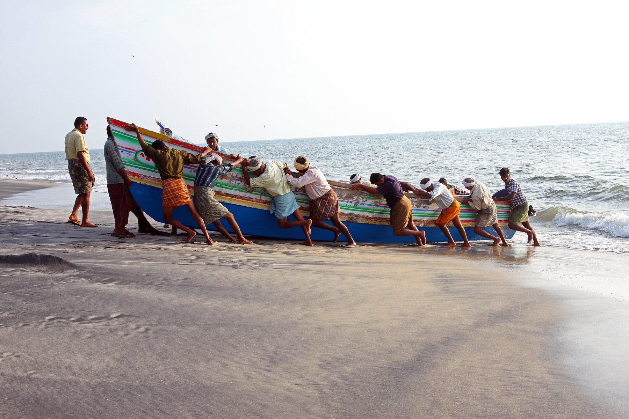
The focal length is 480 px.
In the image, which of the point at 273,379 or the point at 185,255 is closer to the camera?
the point at 273,379

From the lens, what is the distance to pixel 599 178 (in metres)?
17.2

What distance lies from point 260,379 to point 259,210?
14.9 feet

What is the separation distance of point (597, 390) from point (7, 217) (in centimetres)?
892

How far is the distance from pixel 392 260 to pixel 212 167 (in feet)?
8.32

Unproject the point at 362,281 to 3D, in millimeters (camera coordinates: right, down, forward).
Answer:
(450, 668, 4438)

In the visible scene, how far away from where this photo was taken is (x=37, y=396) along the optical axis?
6.80ft

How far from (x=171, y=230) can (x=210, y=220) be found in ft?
5.06

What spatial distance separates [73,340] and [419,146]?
6314 centimetres

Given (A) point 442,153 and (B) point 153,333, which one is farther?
(A) point 442,153

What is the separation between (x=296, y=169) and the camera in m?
6.88

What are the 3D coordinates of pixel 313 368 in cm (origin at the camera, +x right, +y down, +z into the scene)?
(0, 86, 256)

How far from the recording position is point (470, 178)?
8.46 metres

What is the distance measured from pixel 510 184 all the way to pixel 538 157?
24690mm

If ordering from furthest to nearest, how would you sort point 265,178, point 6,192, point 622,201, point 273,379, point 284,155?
point 284,155
point 6,192
point 622,201
point 265,178
point 273,379

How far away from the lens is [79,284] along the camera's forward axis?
357 cm

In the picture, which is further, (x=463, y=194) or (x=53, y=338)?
(x=463, y=194)

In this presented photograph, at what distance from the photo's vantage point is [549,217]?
1190 cm

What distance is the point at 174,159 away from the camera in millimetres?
5930

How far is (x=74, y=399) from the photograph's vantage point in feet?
6.85

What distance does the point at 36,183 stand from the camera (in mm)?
20359

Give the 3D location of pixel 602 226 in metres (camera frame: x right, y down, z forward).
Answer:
(6.08, 0.37, 10.08)

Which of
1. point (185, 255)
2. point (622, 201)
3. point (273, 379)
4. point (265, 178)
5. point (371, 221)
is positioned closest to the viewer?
point (273, 379)
